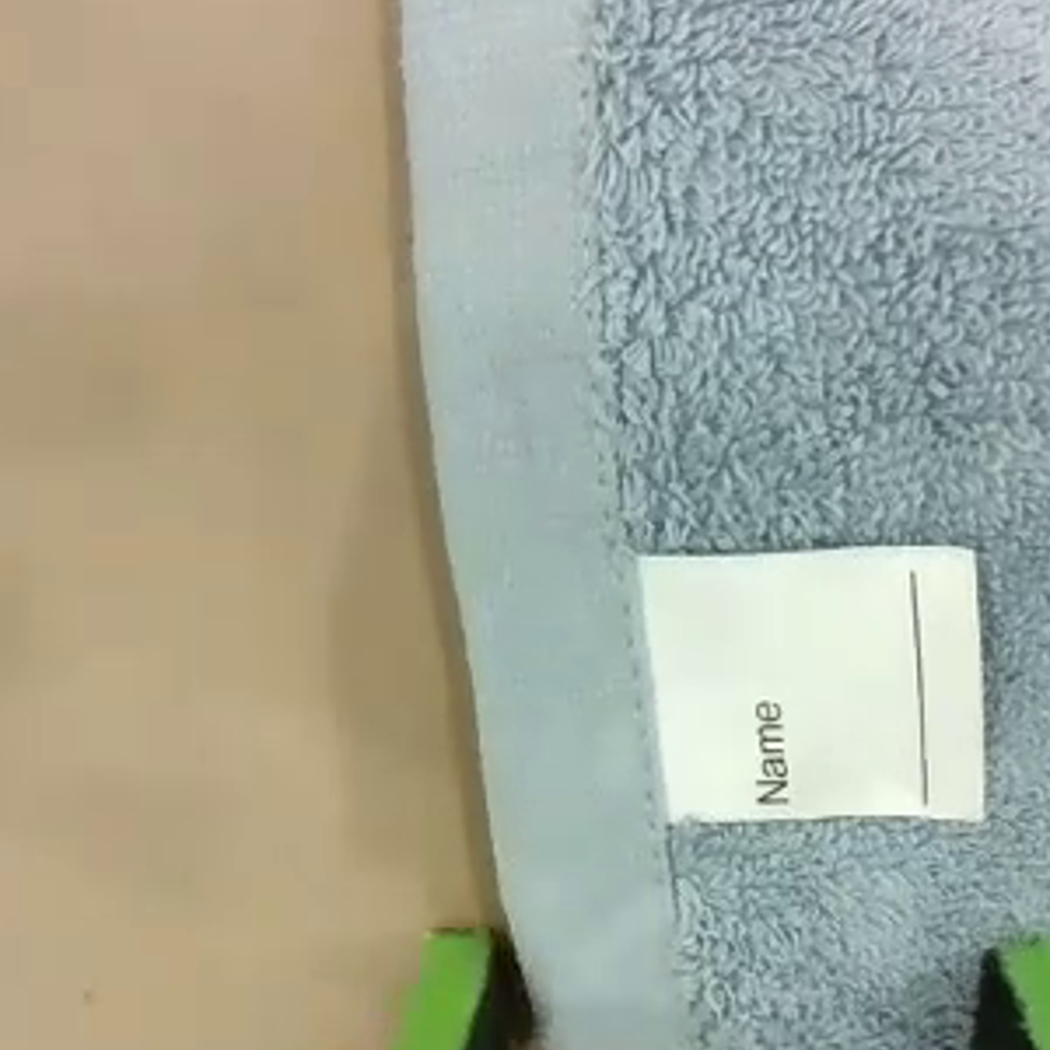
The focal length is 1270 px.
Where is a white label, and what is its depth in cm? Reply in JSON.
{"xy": [813, 673], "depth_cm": 13.2}
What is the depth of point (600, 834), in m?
0.141
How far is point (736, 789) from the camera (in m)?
0.138
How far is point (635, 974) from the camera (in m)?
0.148
